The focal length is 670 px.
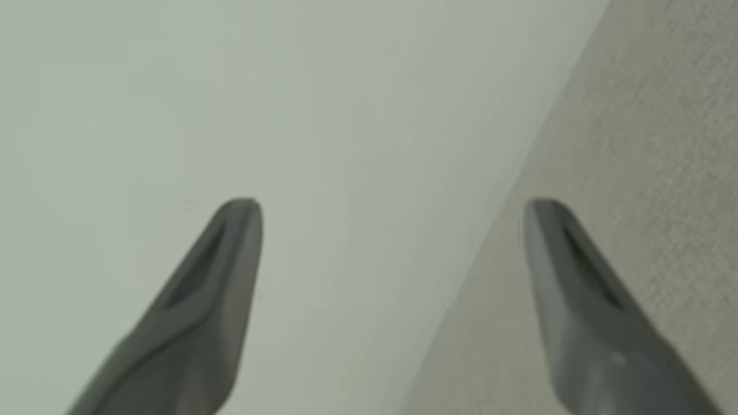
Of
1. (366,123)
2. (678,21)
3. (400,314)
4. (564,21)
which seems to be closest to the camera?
(678,21)

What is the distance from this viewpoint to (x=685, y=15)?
29.6 centimetres

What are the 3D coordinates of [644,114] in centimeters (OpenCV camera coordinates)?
(13.0, -4.4, 30.6)

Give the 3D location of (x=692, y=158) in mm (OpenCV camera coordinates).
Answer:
(128, -20, 258)

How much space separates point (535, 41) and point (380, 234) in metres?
0.266

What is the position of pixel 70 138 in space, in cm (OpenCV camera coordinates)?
(-30.7, -7.2, 68.8)

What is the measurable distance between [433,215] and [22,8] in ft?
1.464

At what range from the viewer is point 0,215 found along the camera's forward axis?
752 mm

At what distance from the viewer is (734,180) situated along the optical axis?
23.2 centimetres

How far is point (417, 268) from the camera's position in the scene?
2.481 ft

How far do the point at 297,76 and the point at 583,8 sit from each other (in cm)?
26.8

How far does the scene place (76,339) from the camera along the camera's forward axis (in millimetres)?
858

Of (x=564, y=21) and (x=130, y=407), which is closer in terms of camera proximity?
(x=130, y=407)

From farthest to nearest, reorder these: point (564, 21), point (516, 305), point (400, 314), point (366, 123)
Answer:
point (400, 314)
point (366, 123)
point (564, 21)
point (516, 305)

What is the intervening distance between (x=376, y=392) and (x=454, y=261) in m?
0.243

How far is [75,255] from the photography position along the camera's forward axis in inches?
30.61

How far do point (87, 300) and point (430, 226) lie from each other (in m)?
0.429

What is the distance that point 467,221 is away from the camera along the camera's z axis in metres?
0.713

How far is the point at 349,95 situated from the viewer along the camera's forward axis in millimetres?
638

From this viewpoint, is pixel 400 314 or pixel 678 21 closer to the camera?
pixel 678 21

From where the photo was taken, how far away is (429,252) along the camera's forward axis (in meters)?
0.741

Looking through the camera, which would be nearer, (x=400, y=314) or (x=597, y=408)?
(x=597, y=408)

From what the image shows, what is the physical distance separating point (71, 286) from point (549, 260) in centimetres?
81.3
